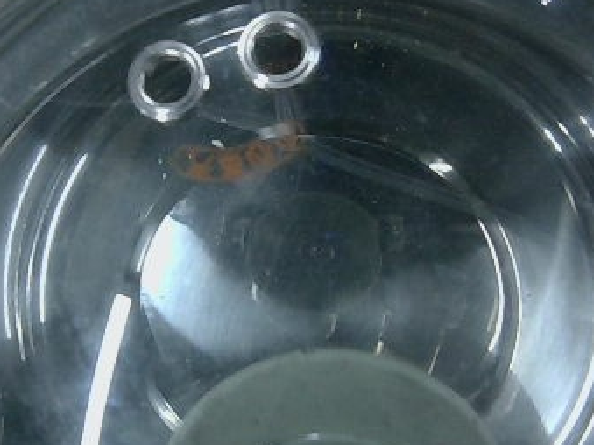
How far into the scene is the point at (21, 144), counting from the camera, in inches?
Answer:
~7.3 in
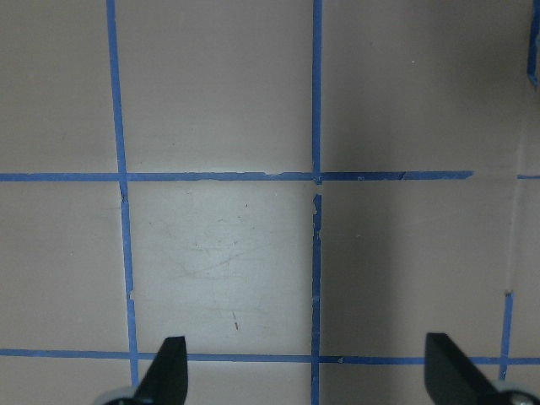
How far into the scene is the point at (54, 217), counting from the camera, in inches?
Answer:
~19.4 in
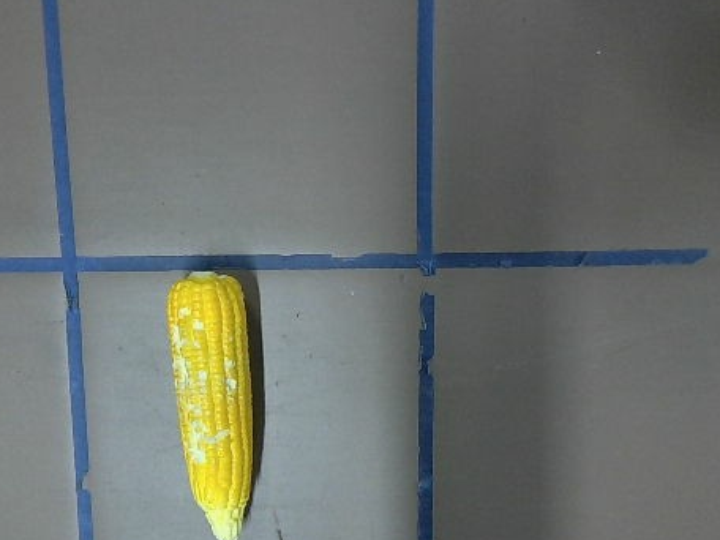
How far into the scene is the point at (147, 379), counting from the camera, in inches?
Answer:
~19.4 in
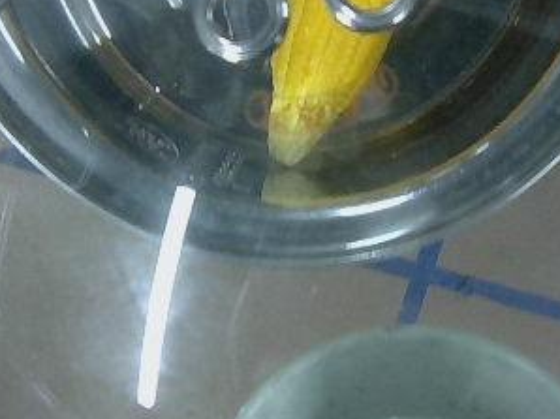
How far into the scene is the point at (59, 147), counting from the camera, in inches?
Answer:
~11.9 in
